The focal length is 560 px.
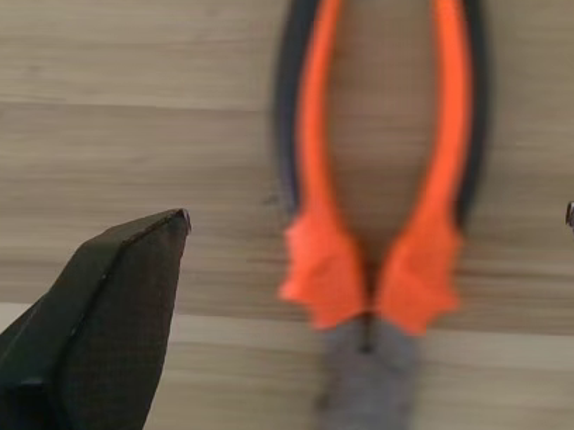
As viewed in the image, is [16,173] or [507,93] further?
[16,173]

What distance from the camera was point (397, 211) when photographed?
154 millimetres

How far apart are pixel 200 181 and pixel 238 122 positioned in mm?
20

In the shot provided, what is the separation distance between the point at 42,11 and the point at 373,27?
9.9cm

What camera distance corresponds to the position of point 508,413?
0.510 ft

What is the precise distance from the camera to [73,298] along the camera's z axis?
7.1 cm

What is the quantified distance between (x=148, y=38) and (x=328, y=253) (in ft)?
0.271

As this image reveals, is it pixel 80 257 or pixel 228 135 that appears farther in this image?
pixel 228 135

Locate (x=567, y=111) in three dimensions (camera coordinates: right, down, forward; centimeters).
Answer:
(7.8, -2.9, 14.6)

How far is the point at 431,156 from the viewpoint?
15.1 cm

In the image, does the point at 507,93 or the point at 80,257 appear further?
the point at 507,93

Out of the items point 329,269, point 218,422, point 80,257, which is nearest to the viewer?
point 80,257

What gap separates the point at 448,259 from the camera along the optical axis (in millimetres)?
140

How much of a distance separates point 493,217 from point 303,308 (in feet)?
0.196

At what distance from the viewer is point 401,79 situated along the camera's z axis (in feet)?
0.496

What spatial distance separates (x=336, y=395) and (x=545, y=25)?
0.117 m

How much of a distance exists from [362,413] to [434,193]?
0.200 ft

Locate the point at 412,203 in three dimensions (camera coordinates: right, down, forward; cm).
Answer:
(3.5, -0.3, 15.3)

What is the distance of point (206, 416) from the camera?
0.550 feet

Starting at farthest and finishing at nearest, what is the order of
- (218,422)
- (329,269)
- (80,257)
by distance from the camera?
(218,422), (329,269), (80,257)

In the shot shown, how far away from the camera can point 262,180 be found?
160 millimetres

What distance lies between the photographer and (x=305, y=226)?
0.144 meters

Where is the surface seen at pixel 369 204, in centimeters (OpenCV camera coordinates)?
(2.3, -0.3, 15.5)
